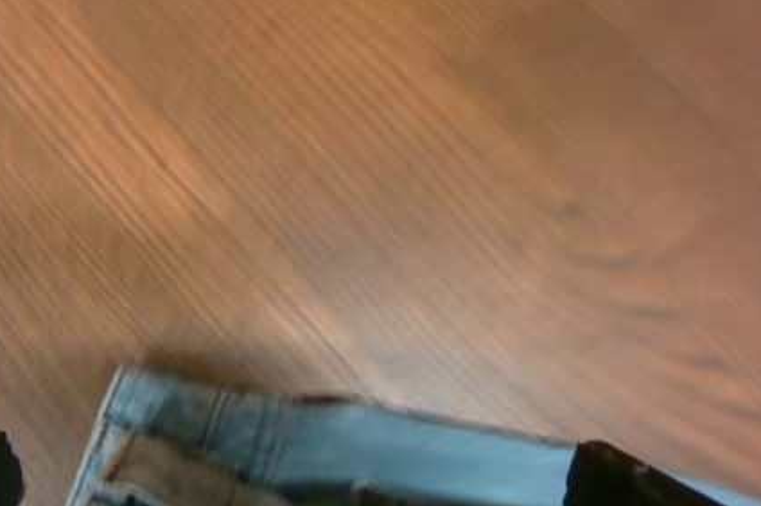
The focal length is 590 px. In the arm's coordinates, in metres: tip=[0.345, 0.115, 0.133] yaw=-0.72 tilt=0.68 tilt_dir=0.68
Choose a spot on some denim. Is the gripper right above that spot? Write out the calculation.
Denim: at (243, 483)
Where the gripper would land: (244, 416)
Gap right in the image ≈ 0.000 m
Gap up in the image ≈ -0.025 m
Image right, in the arm's axes = (cos(yaw), sin(yaw)) = (cos(-0.72), sin(-0.72)) = (0.752, -0.659)
Image up, in the arm's axes = (-sin(yaw), cos(yaw)) = (0.659, 0.752)
Move = gap right * image right + gap up * image up = 0.000 * (0.752, -0.659) + (-0.025) * (0.659, 0.752) = (-0.016, -0.019) m
Target = tip + move = (0.345, 0.115) + (-0.016, -0.019) = (0.329, 0.096) m
Length of the move = sqrt((-0.016)^2 + (-0.019)^2) = 0.025 m
Lined up (within 0.02 m)? 0.025 >= 0.02, so no
